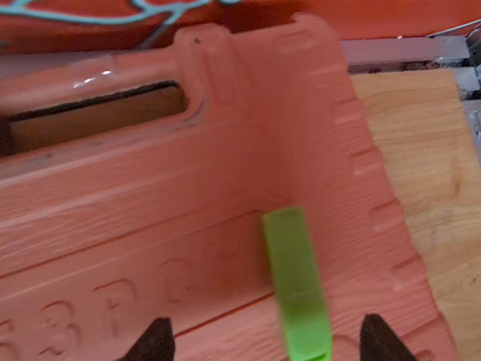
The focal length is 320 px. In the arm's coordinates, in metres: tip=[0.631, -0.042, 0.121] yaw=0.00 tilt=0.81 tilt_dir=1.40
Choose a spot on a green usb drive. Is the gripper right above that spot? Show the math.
Green usb drive: at (294, 279)
Going straight down, the gripper lands at: (253, 317)
Gap right in the picture ≈ 0.016 m
Gap up in the picture ≈ 0.014 m
Picture right, in the arm's axes = (cos(yaw), sin(yaw)) = (cos(0.00), sin(0.00)) = (1.000, 0.000)
Picture up, in the arm's axes = (-sin(yaw), cos(yaw)) = (0.000, 1.000)
Move = gap right · picture right + gap up · picture up = 0.016 · (1.000, 0.000) + 0.014 · (0.000, 1.000) = (0.016, 0.014) m
Goal = tip + move = (0.631, -0.042) + (0.016, 0.014) = (0.647, -0.028) m
Distance to move = √(0.016² + 0.014²) = 0.021 m
Lined up (within 0.02 m)? 0.021 ≥ 0.02, so no
